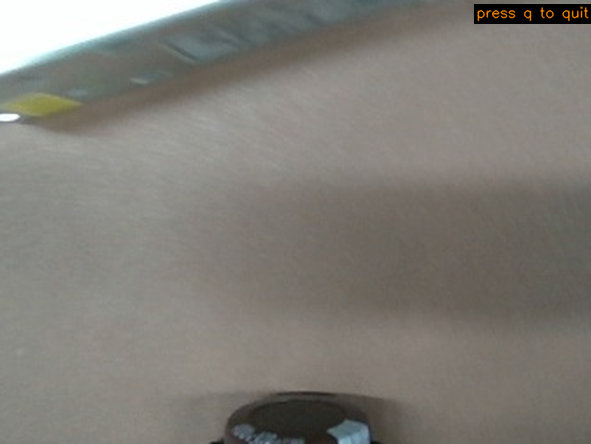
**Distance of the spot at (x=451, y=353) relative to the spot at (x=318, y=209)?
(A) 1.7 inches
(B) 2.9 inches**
(A) 1.7 inches

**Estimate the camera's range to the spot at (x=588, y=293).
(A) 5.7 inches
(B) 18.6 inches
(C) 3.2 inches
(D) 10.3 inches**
(A) 5.7 inches

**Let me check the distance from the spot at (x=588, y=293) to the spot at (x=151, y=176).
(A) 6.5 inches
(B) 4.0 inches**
(B) 4.0 inches

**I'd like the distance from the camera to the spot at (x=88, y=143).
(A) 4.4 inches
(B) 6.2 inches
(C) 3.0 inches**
(B) 6.2 inches

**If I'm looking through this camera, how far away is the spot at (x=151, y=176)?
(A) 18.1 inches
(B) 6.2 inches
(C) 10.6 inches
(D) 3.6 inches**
(B) 6.2 inches

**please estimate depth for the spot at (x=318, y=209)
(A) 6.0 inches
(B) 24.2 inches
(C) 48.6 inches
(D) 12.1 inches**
(A) 6.0 inches

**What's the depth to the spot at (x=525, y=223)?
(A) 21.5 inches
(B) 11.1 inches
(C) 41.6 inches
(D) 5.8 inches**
(D) 5.8 inches

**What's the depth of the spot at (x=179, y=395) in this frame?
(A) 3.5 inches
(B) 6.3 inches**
(B) 6.3 inches

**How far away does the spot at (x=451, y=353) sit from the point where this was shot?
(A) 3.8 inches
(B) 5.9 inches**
(B) 5.9 inches

